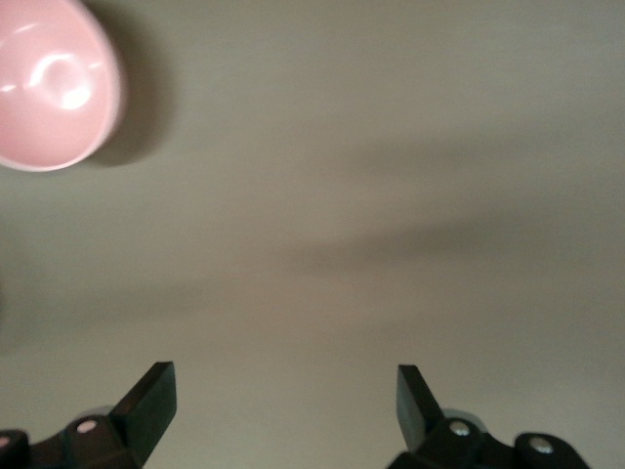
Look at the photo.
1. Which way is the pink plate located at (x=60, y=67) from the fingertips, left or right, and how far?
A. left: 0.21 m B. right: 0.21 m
A
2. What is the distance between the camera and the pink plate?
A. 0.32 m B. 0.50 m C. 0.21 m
A
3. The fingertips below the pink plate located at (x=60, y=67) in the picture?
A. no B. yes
B
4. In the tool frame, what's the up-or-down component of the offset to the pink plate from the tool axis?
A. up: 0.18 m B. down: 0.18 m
A
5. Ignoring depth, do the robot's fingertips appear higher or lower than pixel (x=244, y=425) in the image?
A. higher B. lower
A
